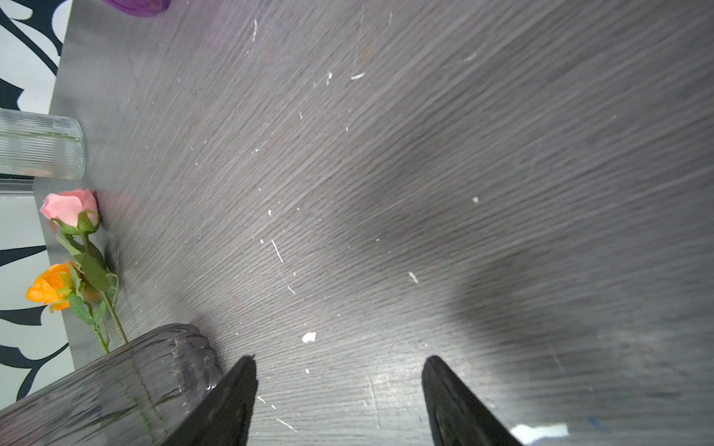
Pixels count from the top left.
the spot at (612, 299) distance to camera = 8.5 cm
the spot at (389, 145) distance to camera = 12.3 cm
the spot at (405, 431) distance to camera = 13.0 cm
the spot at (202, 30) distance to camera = 19.8 cm
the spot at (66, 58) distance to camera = 40.0 cm
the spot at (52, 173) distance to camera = 37.4 cm
